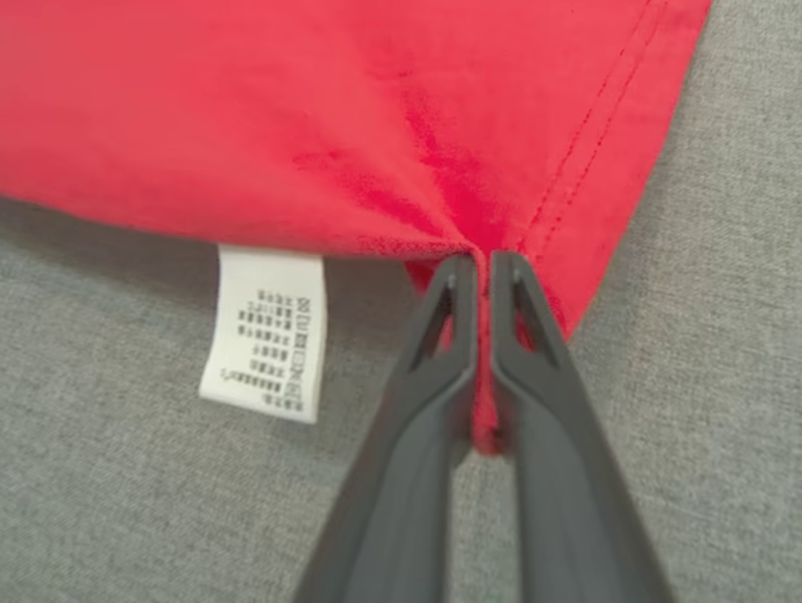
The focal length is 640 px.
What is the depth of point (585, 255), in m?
0.146
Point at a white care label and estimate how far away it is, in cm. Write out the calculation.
Location: (265, 335)
Opposite edges: (257, 411), (279, 252)
Size in the image = sqrt((279 - 257)^2 + (411 - 252)^2) = 161 px
True size: about 3.0 cm
Distance from the camera = focal length * true size / size in the image = 640 * 3.0 / 161 = 11.9 cm
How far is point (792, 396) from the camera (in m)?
0.132
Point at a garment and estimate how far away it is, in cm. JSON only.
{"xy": [303, 13], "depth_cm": 21.3}
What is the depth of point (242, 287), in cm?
12.6
